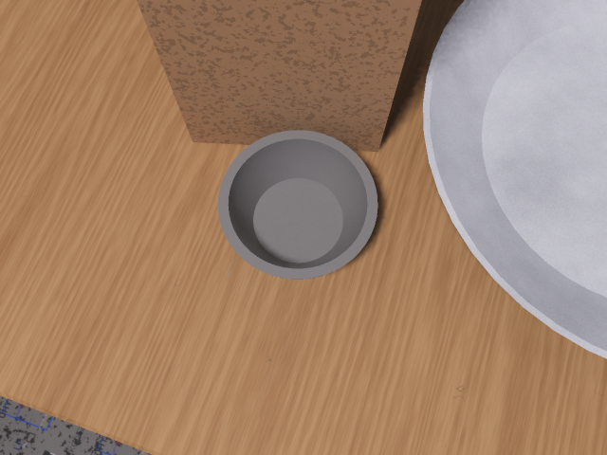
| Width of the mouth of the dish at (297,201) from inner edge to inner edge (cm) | 6.6 |
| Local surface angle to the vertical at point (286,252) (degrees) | 90 |
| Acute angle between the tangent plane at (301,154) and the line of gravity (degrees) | 21 |
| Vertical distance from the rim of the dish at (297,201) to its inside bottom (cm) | 2.6 |
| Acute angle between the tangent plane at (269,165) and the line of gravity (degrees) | 22 |
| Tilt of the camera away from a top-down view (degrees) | 19 |
